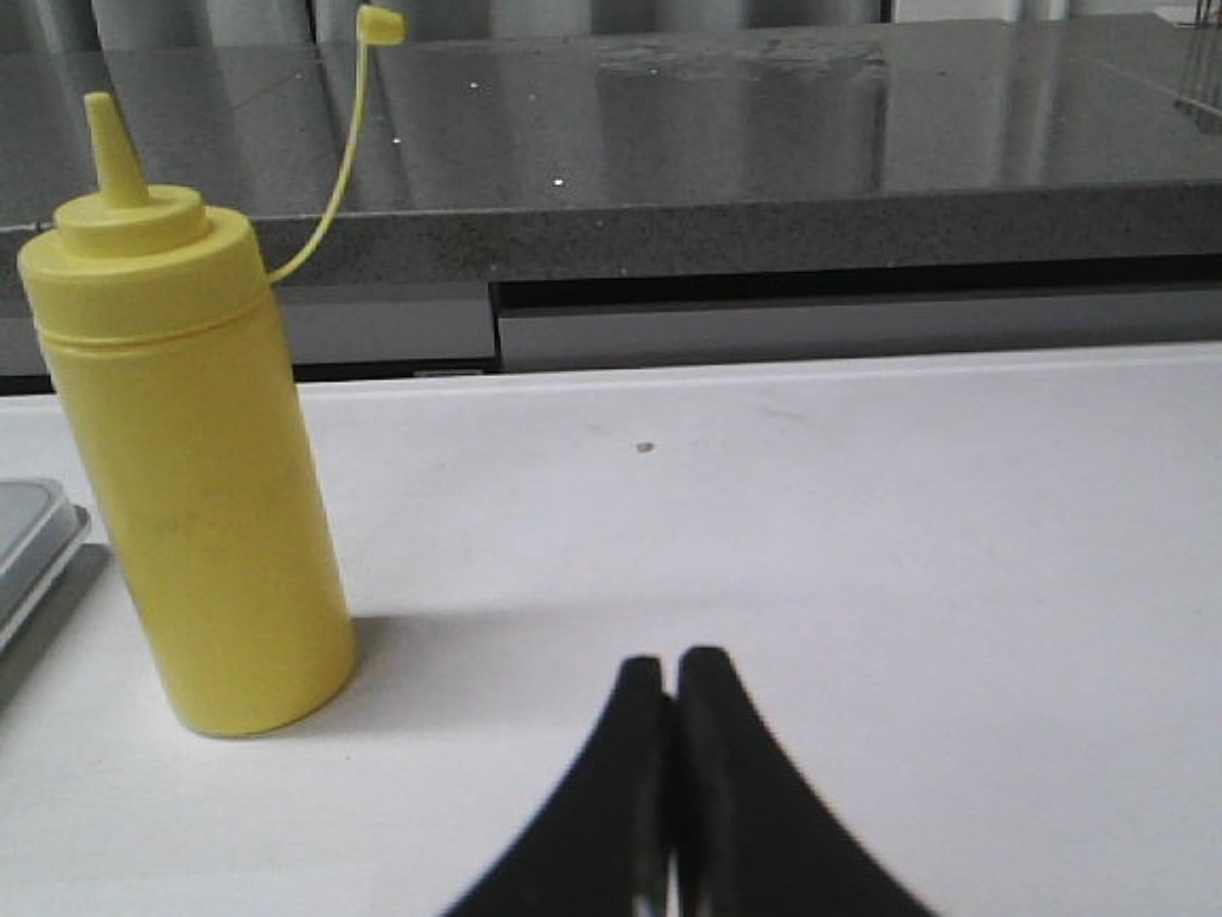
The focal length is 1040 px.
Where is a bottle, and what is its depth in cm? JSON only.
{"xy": [149, 289], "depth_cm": 27.5}
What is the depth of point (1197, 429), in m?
0.50
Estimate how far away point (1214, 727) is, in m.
0.34
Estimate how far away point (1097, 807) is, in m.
0.31
